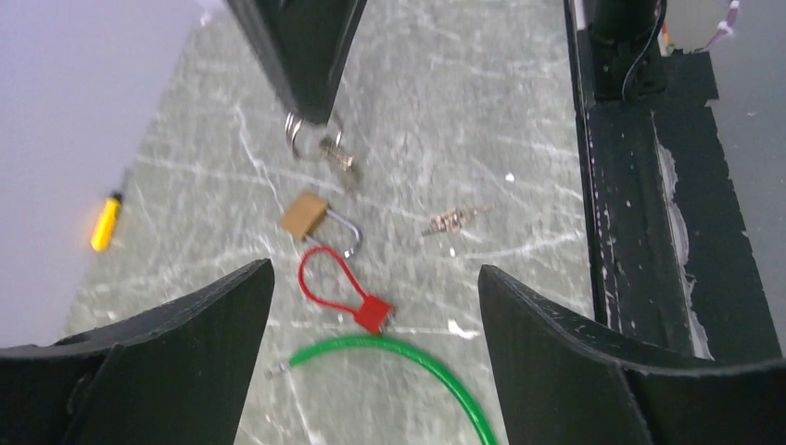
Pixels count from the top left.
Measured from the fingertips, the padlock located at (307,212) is 367 mm away.
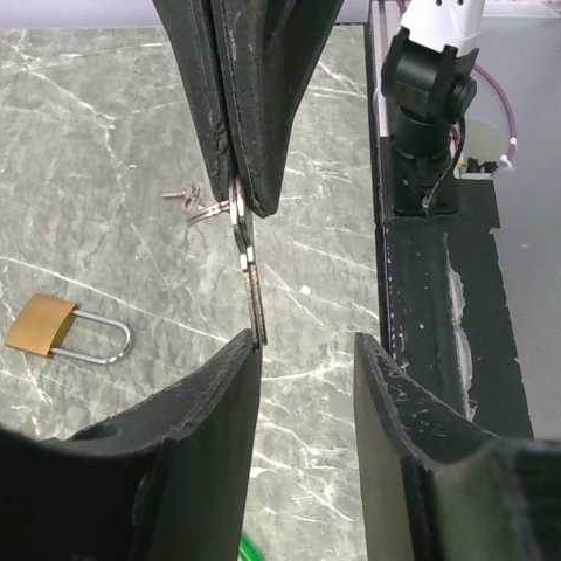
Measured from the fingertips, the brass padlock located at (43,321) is 423 mm away.
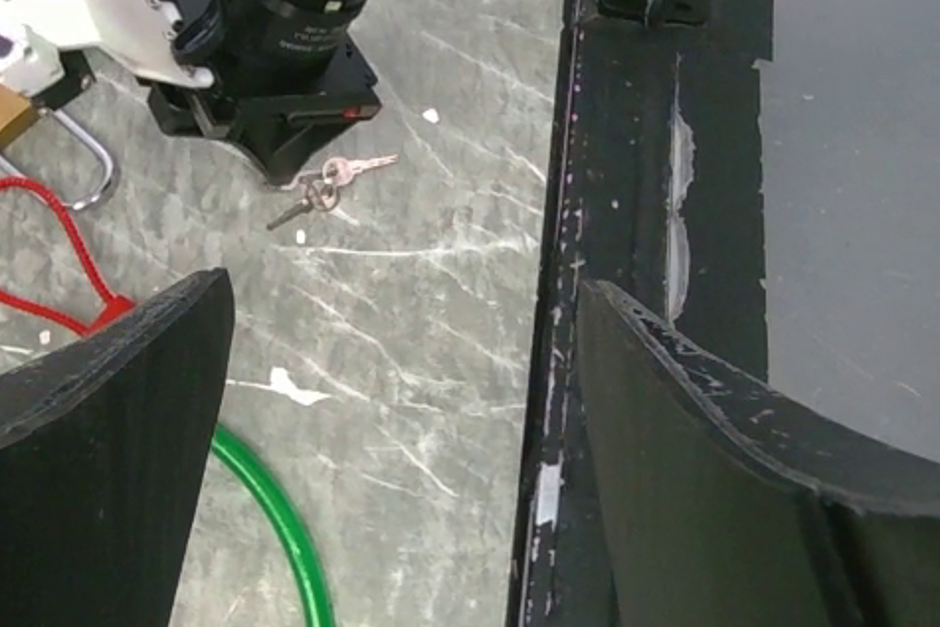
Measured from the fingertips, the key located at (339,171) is 347 mm away.
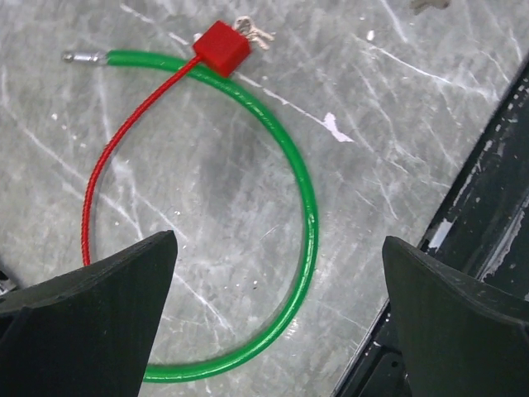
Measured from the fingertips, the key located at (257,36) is 207 mm away.
